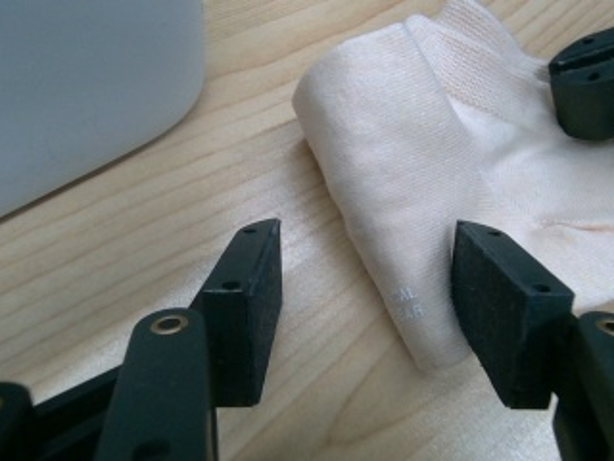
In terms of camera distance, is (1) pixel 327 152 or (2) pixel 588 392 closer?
(2) pixel 588 392

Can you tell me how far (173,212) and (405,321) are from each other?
7.0 centimetres

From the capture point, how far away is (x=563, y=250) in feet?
0.326

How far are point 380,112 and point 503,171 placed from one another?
41 mm

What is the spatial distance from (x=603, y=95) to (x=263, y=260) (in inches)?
3.85

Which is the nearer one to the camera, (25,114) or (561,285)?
(561,285)

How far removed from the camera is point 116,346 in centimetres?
10.1

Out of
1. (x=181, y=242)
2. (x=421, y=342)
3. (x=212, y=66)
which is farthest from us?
(x=212, y=66)

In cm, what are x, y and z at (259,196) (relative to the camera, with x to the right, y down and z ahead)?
(-1.4, -1.0, 12.3)

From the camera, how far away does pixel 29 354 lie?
0.324ft

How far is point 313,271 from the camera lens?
114mm

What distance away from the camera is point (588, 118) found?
0.106m

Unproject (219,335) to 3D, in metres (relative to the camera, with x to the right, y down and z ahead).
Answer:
(-0.014, 0.017, 0.070)

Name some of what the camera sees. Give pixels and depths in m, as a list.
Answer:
- sock [459,164]: 0.099 m

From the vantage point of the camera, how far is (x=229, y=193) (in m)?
0.123

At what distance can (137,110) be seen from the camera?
0.373ft

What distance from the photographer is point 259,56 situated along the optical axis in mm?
152

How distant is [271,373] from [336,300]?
2.5cm
